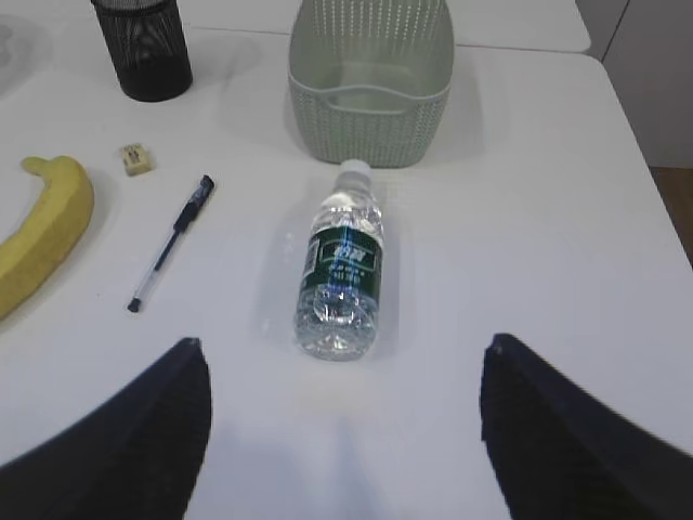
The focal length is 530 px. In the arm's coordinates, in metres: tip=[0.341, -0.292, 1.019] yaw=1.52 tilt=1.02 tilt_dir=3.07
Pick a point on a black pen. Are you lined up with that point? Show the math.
Black pen: at (188, 213)
Spot straight below the gripper: (326, 512)
Error right in the picture ≈ -0.121 m
Error up in the picture ≈ 0.241 m
Picture right, in the arm's axes = (cos(yaw), sin(yaw)) = (cos(1.52), sin(1.52)) = (0.051, 0.999)
Picture up, in the arm's axes = (-sin(yaw), cos(yaw)) = (-0.999, 0.051)
Move = error right × picture right + error up × picture up = -0.121 × (0.051, 0.999) + 0.241 × (-0.999, 0.051) = (-0.247, -0.109) m
Target = tip + move = (0.341, -0.292) + (-0.247, -0.109) = (0.094, -0.401) m
Length of the move = √((-0.247)² + (-0.109)²) = 0.270 m
Lined up (within 0.02 m)? 0.270 ≥ 0.02, so no
